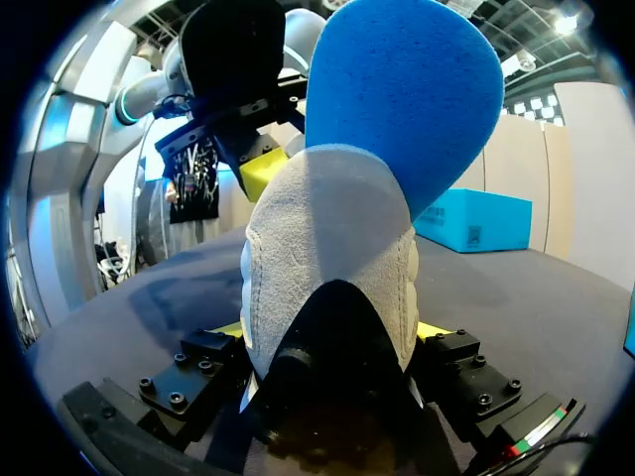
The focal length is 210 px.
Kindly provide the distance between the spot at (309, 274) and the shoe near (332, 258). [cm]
About 0.9 cm.

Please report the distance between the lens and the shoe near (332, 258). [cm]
Around 6.5 cm.

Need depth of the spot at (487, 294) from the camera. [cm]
That's 20.8 cm.

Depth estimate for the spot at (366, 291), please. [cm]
Depth: 6.5 cm.

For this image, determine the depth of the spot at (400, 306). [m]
Roughly 0.069 m.

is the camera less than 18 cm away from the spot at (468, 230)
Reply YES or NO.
NO

